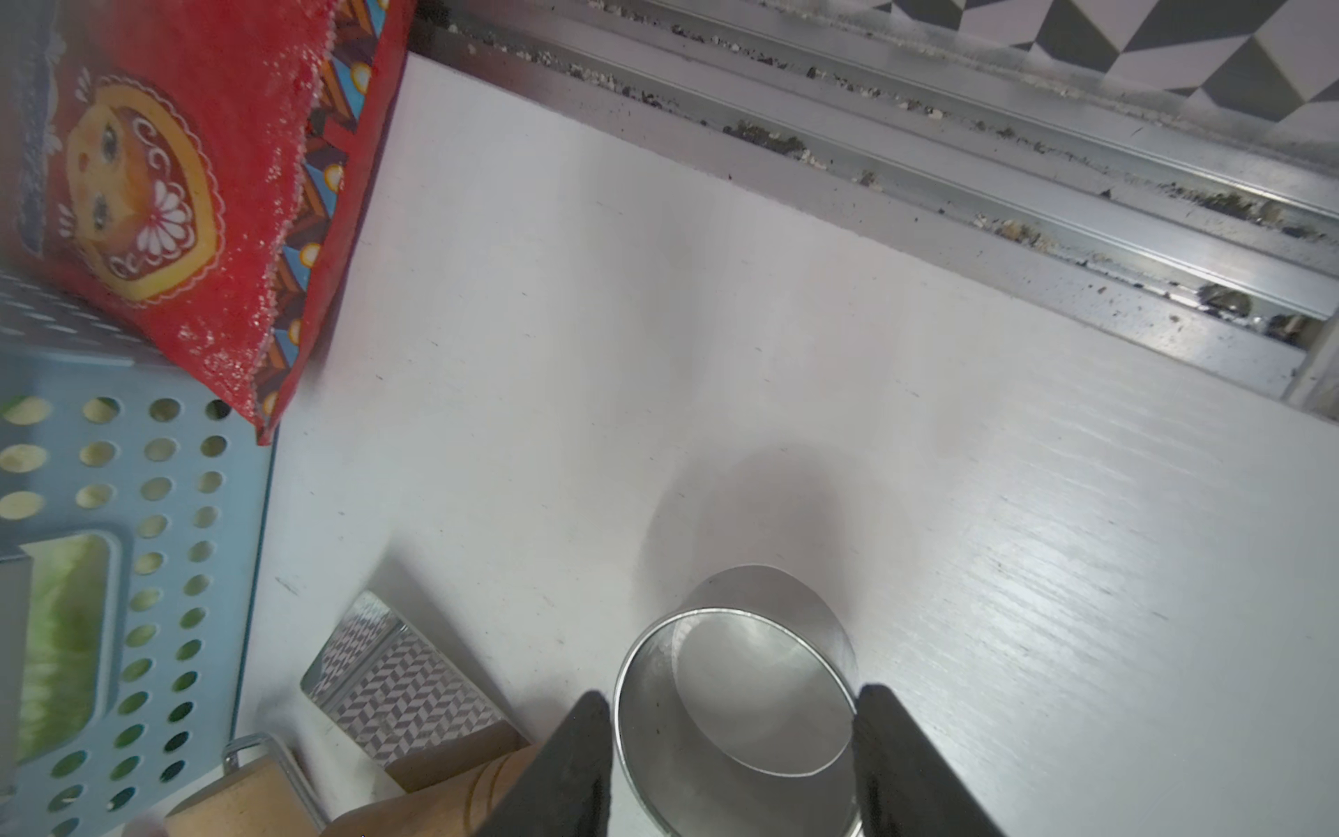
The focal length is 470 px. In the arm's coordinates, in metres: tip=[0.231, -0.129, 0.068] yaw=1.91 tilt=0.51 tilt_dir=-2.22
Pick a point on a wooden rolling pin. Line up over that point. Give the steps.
Wooden rolling pin: at (448, 809)
Spot straight below the gripper: (750, 591)
Offset right in the picture ≈ -0.100 m
Offset up in the picture ≈ -0.073 m
Picture right, in the arm's axes = (cos(yaw), sin(yaw)) = (cos(1.91), sin(1.91)) = (-0.333, 0.943)
Picture up, in the arm's axes = (-sin(yaw), cos(yaw)) = (-0.943, -0.333)
Move = offset right · picture right + offset up · picture up = -0.100 · (-0.333, 0.943) + (-0.073) · (-0.943, -0.333) = (0.102, -0.070) m
Target = tip + move = (0.231, -0.129) + (0.102, -0.070) = (0.333, -0.199) m
Length of the move = √(0.102² + (-0.070)²) = 0.124 m
Already lined up (within 0.02 m)? 0.124 ≥ 0.02, so no
